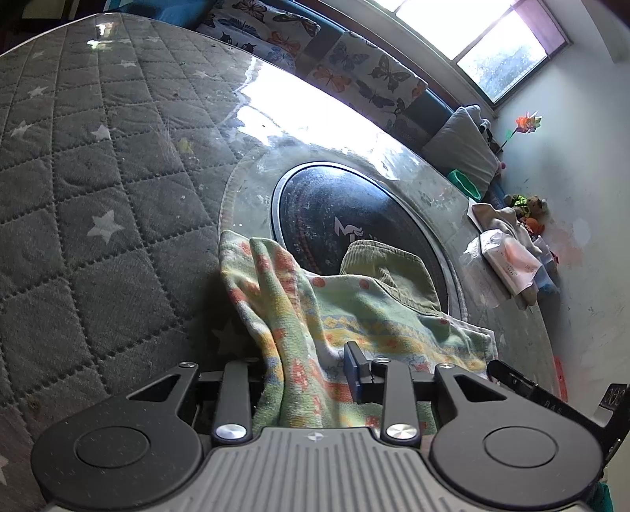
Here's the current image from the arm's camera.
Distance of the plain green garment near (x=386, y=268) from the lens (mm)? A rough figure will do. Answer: 261 mm.
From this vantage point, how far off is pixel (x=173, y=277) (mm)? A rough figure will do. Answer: 160 mm.
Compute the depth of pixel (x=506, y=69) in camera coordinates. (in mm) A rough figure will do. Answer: 1881 mm.
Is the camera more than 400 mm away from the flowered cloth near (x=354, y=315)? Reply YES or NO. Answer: NO.
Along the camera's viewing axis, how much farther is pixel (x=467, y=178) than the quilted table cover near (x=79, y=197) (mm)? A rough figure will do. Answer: 1549 mm.
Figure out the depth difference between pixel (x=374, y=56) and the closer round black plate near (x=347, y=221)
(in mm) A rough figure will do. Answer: 1034 mm.
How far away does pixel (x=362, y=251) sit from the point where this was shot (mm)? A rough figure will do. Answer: 255 mm.
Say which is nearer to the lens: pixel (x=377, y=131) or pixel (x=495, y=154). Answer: Pixel (x=377, y=131).
